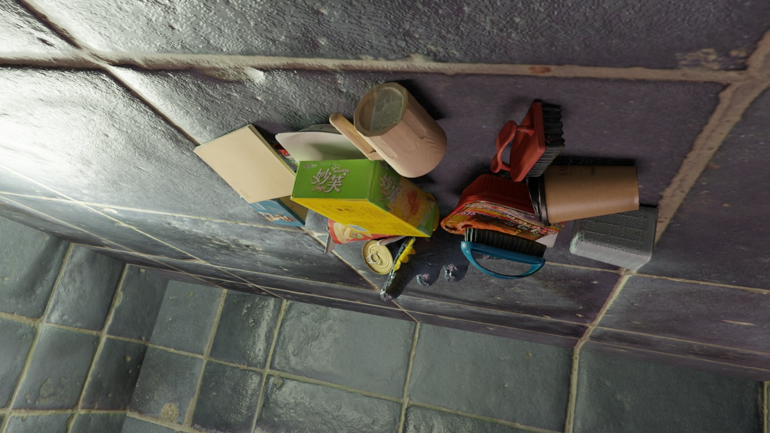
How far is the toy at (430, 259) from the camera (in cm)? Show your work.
Opposite edges: (381, 289), (469, 264)
Real size parallel to the image plane ≈ 18.2 cm
Size in pixels = sqrt((469 - 381)^2 + (289 - 264)^2) = 91 px
Focal length ≈ 550 px
Distance = focal length * real size / size in pixels = 550 * 18.2 / 91 = 110.0 cm
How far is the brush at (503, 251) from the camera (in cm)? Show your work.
Opposite edges: (460, 243), (545, 263)
Real size parallel to the image plane ≈ 14.0 cm
Size in pixels = sqrt((545 - 460)^2 + (263 - 243)^2) = 87 px
Distance = focal length * real size / size in pixels = 550 * 14.0 / 87 = 88.5 cm
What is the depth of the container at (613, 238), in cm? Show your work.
Opposite edges: (571, 238), (655, 238)
Real size parallel to the image plane ≈ 13.7 cm
Size in pixels = 655 - 571 = 84 px
Distance = focal length * real size / size in pixels = 550 * 13.7 / 84 = 89.7 cm
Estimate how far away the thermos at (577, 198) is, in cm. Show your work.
Opposite edges: (530, 198), (638, 184)
Real size parallel to the image plane ≈ 15.3 cm
Size in pixels = sqrt((638 - 530)^2 + (198 - 184)^2) = 109 px
Distance = focal length * real size / size in pixels = 550 * 15.3 / 109 = 77.2 cm
